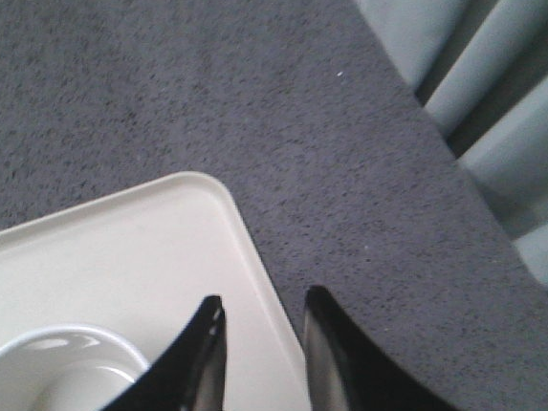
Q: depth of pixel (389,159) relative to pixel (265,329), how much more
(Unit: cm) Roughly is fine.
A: 8
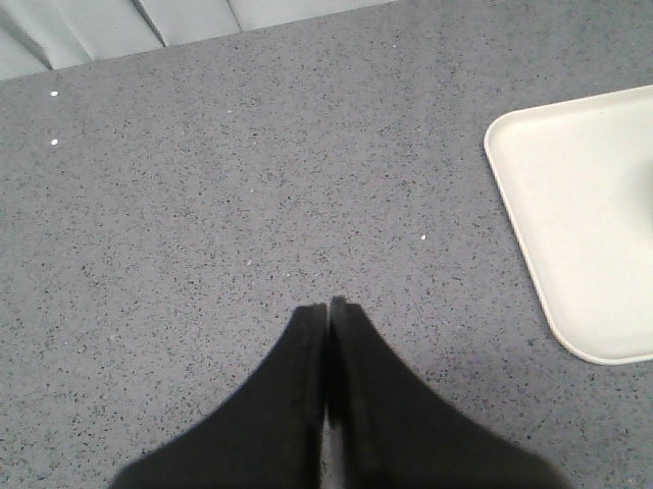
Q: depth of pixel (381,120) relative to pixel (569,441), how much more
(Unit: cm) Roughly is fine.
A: 16
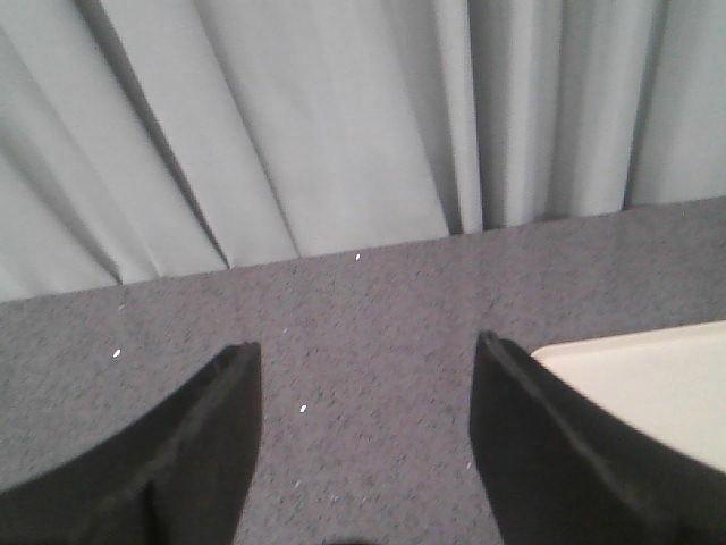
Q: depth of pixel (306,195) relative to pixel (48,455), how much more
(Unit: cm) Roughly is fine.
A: 13
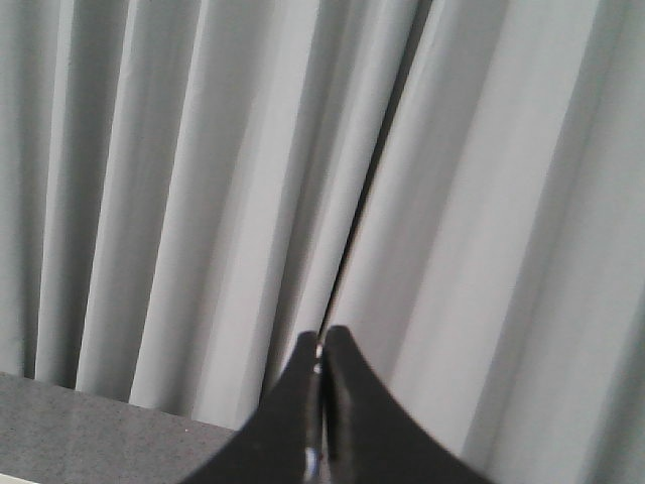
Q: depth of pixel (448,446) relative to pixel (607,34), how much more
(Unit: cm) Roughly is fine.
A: 10
